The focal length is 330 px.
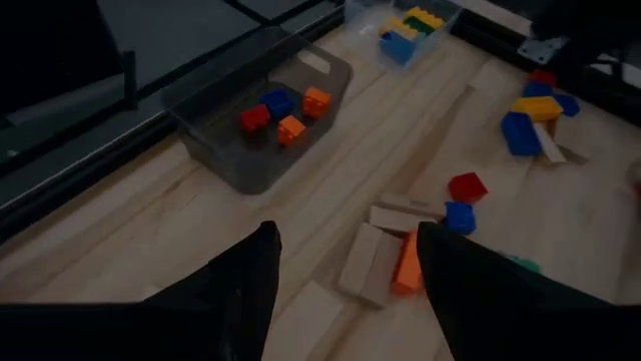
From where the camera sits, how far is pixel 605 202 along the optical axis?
42.8 centimetres

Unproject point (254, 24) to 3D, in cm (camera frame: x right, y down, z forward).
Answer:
(-42.4, -99.4, 201.9)

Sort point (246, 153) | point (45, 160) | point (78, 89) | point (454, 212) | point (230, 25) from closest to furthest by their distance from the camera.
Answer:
point (454, 212)
point (246, 153)
point (45, 160)
point (78, 89)
point (230, 25)

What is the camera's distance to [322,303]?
1.041ft

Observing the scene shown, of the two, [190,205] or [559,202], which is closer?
[190,205]

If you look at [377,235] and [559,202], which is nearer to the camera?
[377,235]

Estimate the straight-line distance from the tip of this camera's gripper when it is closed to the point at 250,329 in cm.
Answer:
4.6

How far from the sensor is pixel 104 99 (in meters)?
1.53

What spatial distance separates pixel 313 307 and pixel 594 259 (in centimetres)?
33.7

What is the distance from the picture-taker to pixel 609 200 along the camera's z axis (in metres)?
0.43

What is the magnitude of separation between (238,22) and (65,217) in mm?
1984

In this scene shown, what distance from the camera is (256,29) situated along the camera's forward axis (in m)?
1.99

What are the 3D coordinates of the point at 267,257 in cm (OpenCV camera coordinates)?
(-1.4, 1.9, 8.6)

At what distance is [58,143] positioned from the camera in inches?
54.15

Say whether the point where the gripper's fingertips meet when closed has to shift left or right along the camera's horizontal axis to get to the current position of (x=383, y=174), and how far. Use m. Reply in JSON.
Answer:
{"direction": "right", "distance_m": 0.067}

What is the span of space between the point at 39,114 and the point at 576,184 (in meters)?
1.92

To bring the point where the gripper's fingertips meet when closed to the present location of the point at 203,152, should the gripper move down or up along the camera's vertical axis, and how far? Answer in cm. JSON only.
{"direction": "up", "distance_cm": 5.2}

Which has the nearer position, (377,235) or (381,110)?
(377,235)

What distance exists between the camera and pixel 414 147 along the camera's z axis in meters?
0.45

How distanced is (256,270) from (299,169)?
32.8cm

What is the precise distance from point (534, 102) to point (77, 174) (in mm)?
617

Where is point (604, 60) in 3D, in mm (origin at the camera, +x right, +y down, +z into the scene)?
(505, -220, 575)

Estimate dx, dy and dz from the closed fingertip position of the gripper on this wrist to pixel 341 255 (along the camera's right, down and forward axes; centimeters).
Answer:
(0.9, 5.7, 23.7)

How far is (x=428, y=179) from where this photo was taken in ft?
1.37

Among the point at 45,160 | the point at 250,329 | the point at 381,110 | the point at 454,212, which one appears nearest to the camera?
the point at 250,329

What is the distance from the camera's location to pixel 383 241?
34.5cm

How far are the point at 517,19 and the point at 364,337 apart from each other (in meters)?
0.71
